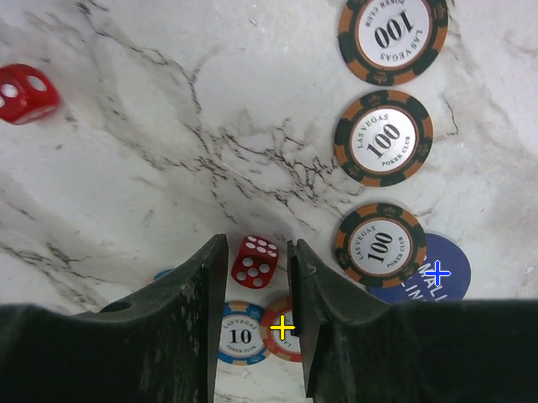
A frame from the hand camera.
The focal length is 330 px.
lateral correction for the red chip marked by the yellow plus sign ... right
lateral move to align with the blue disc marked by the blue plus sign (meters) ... right by 0.085
